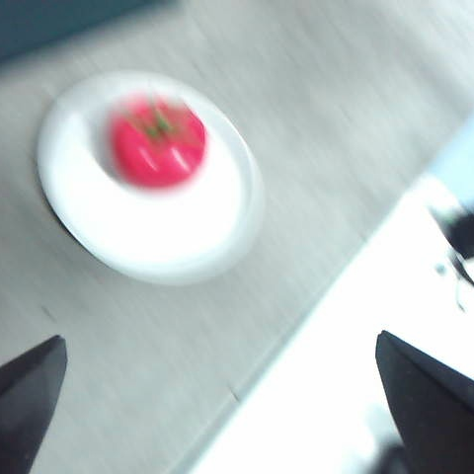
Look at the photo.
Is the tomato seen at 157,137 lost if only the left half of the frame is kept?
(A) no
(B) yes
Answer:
(A)
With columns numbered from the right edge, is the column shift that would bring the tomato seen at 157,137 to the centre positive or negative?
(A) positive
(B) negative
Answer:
(B)
